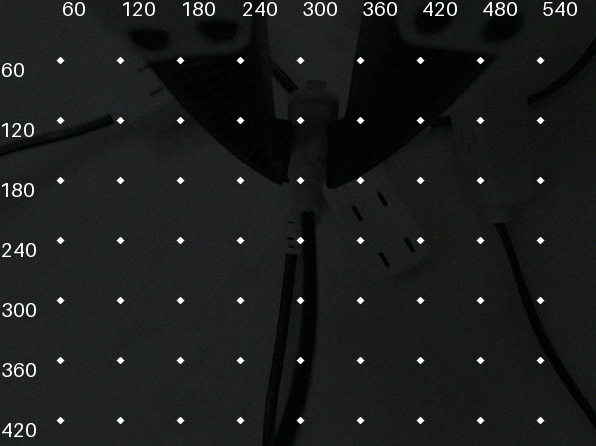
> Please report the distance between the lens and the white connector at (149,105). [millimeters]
188 mm
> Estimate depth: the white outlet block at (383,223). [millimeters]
196 mm
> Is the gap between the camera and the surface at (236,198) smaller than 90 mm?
no
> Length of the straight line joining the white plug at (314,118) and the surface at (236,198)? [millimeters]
87 mm
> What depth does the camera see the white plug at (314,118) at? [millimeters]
123 mm
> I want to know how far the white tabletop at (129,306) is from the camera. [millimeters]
200 mm
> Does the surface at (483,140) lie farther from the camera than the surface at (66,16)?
no
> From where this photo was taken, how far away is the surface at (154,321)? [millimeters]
199 mm
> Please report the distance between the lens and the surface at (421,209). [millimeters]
196 mm
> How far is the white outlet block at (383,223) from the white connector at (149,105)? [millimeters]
118 mm
